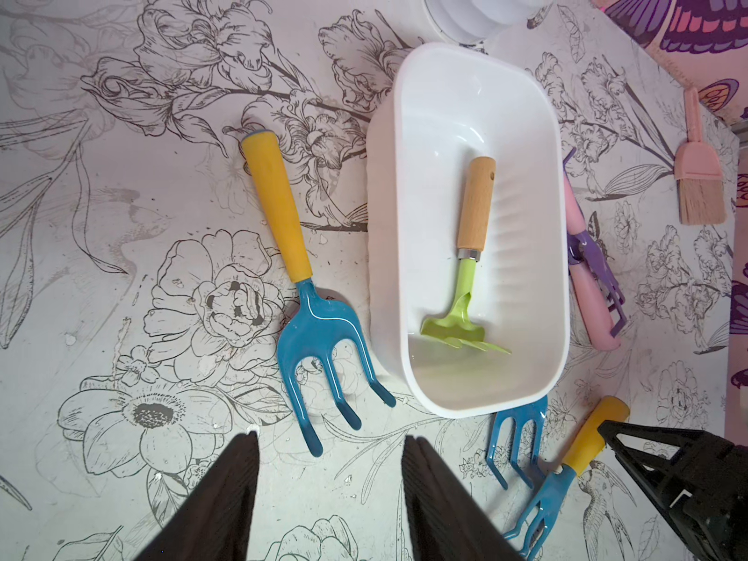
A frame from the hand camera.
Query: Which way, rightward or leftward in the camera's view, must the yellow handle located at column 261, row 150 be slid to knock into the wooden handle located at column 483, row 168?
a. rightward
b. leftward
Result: a
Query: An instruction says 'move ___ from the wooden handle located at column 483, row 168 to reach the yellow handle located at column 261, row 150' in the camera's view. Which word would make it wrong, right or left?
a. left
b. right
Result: b
